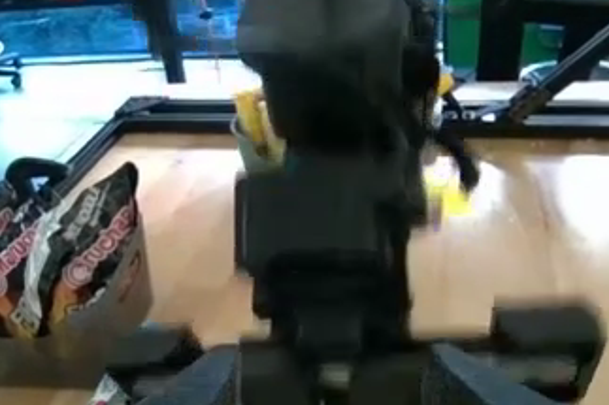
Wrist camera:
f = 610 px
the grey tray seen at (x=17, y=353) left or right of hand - Left
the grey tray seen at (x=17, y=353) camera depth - 456 mm
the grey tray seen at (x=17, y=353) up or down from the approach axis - Down
